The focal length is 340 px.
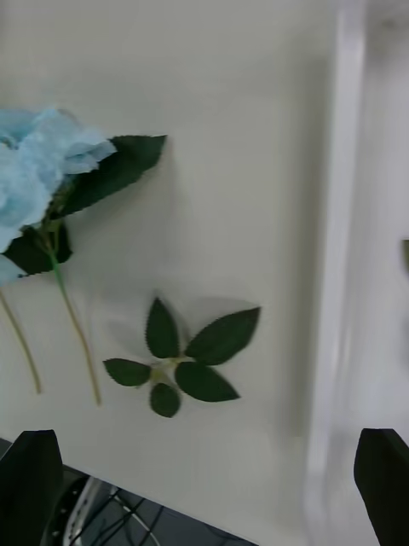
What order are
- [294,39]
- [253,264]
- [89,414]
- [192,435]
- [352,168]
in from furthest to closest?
[89,414], [192,435], [253,264], [294,39], [352,168]

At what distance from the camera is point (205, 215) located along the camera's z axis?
256mm

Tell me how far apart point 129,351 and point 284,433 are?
160 millimetres

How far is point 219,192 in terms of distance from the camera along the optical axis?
24.7 cm

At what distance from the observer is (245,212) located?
24.4 centimetres

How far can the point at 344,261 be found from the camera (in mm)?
188

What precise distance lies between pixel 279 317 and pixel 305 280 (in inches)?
1.44

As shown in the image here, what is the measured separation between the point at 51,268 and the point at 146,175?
0.141 m

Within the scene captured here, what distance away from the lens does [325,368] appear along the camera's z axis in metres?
0.210

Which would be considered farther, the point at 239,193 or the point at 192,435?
the point at 192,435

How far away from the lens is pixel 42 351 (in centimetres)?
38.2

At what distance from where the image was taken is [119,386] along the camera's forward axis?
13.67 inches

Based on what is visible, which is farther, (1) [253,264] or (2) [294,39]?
(1) [253,264]

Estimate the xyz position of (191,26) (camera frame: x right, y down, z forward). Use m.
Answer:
(-0.006, -0.166, 0.222)

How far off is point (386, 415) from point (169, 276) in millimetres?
193

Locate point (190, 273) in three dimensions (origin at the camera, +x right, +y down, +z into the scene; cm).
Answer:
(-0.8, -0.1, 27.6)

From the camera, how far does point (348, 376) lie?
9.39 inches
